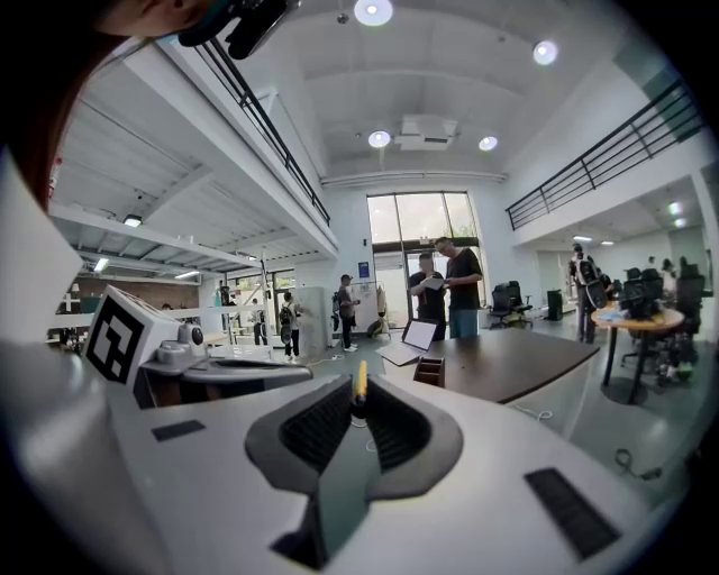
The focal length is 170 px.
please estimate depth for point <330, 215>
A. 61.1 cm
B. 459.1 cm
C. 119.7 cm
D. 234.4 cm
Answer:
B
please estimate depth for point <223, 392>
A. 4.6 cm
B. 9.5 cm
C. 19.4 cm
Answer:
B
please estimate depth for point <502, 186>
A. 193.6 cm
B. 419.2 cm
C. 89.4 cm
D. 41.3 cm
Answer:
B
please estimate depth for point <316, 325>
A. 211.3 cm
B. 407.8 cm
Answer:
B
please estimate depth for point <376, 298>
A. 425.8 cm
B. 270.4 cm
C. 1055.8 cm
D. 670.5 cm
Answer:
A
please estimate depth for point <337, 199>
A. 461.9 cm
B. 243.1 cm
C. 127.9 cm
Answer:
A
